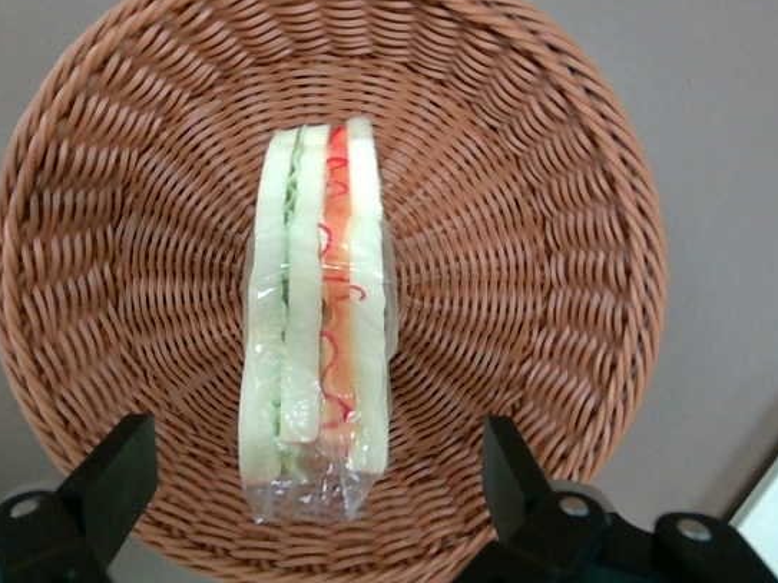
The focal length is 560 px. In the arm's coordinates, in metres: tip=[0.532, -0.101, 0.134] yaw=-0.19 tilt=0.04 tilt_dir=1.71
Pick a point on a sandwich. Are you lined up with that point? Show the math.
Sandwich: at (317, 324)
Where the gripper would land: (327, 403)
Offset right in the picture ≈ -0.005 m
Offset up in the picture ≈ 0.021 m
Picture right, in the arm's axes = (cos(yaw), sin(yaw)) = (cos(-0.19), sin(-0.19)) = (0.982, -0.189)
Picture up, in the arm's axes = (-sin(yaw), cos(yaw)) = (0.189, 0.982)
Move = offset right × picture right + offset up × picture up = -0.005 × (0.982, -0.189) + 0.021 × (0.189, 0.982) = (-0.001, 0.022) m
New position = tip + move = (0.532, -0.101) + (-0.001, 0.022) = (0.531, -0.079) m
Length of the move = √((-0.001)² + 0.022²) = 0.022 m
Lined up (within 0.02 m)? 0.022 ≥ 0.02, so no
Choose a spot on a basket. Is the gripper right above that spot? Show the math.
Basket: at (75, 153)
Where the gripper would land: (327, 403)
Offset right in the picture ≈ -0.117 m
Offset up in the picture ≈ 0.083 m
Picture right, in the arm's axes = (cos(yaw), sin(yaw)) = (cos(-0.19), sin(-0.19)) = (0.982, -0.189)
Picture up, in the arm's axes = (-sin(yaw), cos(yaw)) = (0.189, 0.982)
Move = offset right × picture right + offset up × picture up = -0.117 × (0.982, -0.189) + 0.083 × (0.189, 0.982) = (-0.099, 0.104) m
New position = tip + move = (0.532, -0.101) + (-0.099, 0.104) = (0.433, 0.003) m
Length of the move = √((-0.099)² + 0.104²) = 0.144 m
Lined up (within 0.02 m)? 0.144 ≥ 0.02, so no
